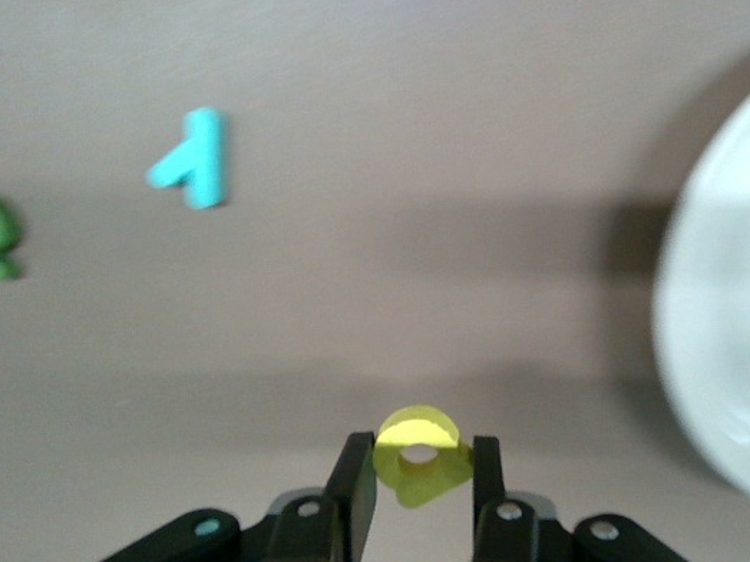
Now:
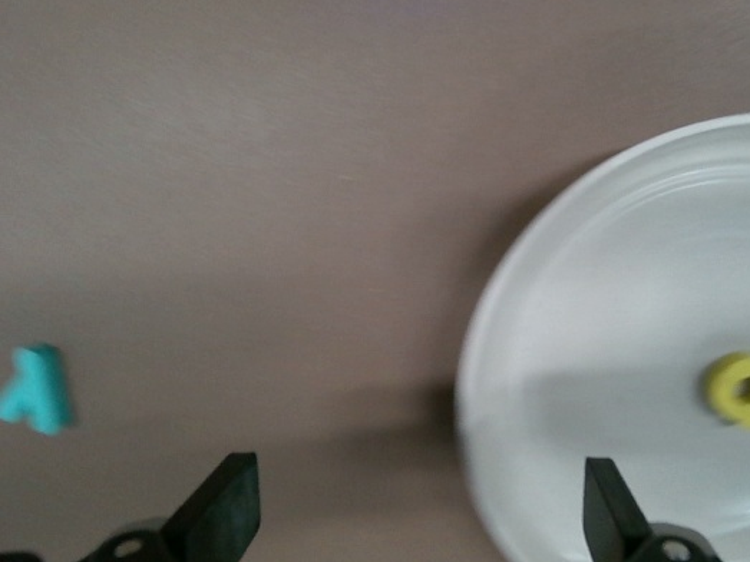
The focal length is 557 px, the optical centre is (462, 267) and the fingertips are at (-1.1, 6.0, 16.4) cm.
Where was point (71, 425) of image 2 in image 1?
[224, 204]
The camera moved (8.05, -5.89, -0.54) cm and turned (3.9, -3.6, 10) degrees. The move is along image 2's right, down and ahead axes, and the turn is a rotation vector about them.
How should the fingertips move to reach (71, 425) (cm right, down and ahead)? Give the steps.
Match in image 1: (224, 204)
Lens distortion: small
Without the rotation = (224, 204) rotated by (-3.9, 3.6, -10) degrees = (261, 281)
Shift in x = 261 - 71 = 190 px
Pixels from centre = 261 - 462 = -201 px
Depth = (focal length * move right - pixels from centre * move ahead) / shift = (557 * 8.05 - (-201) * (-0.54)) / 190 = (4483.85 - 108.54) / 190 = 4375.31 / 190 = 23.0 cm
Right of the camera ≈ -16.4 cm
Down from the camera ≈ 6.6 cm
Offset = (right, down, depth) - fingertips = (-16.4, 6.6, 23.0) - (-1.1, 6.0, 16.4) = (-15.3, 0.6, 6.6) cm
Is that point where the fingertips would close? no
